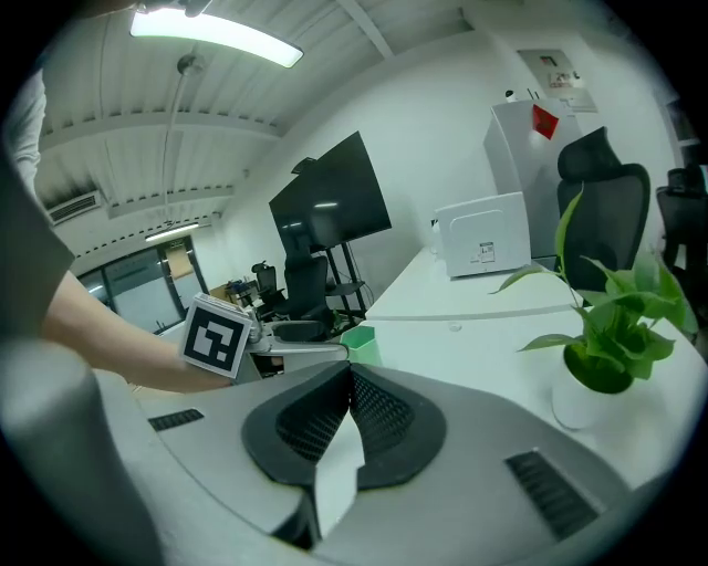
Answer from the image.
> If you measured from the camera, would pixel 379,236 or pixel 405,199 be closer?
pixel 405,199
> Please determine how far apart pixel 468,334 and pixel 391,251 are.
138cm
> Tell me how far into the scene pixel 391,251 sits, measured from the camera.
161cm
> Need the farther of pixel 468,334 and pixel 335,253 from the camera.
pixel 335,253
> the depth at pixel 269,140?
189cm
